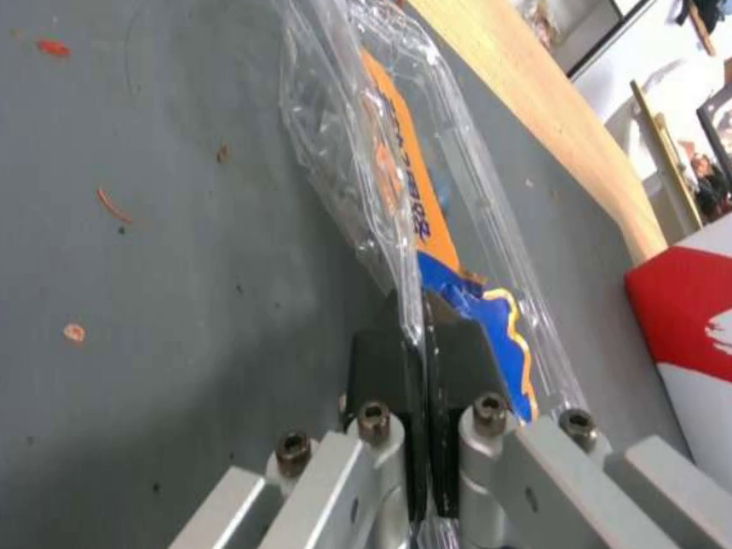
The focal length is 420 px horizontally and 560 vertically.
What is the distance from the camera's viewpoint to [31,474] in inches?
2.92

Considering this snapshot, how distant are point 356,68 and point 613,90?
299.8 cm

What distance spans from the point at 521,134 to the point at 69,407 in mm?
330

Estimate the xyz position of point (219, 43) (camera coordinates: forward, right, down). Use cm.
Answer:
(14.6, -5.1, -6.0)

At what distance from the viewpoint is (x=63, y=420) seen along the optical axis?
80 millimetres

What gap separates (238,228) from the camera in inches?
4.81

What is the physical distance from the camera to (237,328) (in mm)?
111

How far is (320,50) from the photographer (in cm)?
16.7

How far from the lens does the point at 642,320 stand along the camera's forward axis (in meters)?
0.363

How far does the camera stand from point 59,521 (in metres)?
0.074

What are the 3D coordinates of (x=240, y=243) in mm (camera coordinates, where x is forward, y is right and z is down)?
(121, -36, -7)

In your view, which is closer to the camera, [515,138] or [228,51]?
[228,51]

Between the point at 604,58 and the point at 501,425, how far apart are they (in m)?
2.942

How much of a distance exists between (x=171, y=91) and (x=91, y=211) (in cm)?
4.1

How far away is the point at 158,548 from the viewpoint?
3.26 inches

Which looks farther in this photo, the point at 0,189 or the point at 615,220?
the point at 615,220

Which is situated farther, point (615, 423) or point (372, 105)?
point (615, 423)
